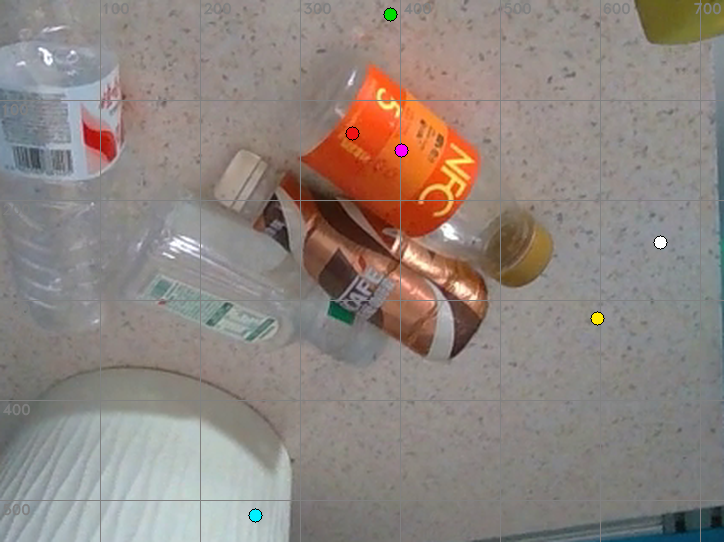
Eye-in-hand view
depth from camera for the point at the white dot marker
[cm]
40.8 centimetres

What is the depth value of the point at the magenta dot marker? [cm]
31.2 centimetres

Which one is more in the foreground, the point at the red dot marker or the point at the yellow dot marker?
the point at the red dot marker

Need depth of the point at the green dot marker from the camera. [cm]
32.9 centimetres

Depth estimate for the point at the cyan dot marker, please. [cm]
43.8 centimetres

